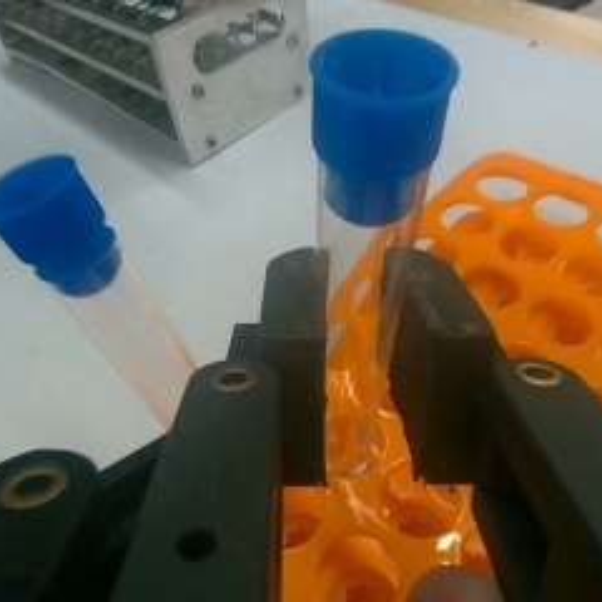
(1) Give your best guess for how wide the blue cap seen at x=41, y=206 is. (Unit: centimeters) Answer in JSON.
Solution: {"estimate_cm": 1.4}
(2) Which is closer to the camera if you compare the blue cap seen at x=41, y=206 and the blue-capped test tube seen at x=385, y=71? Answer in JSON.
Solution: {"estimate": "blue-capped test tube"}
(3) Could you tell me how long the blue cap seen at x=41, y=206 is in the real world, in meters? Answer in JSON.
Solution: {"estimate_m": 0.022}
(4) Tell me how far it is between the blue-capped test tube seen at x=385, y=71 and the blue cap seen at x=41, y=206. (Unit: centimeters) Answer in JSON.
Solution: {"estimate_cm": 5.3}
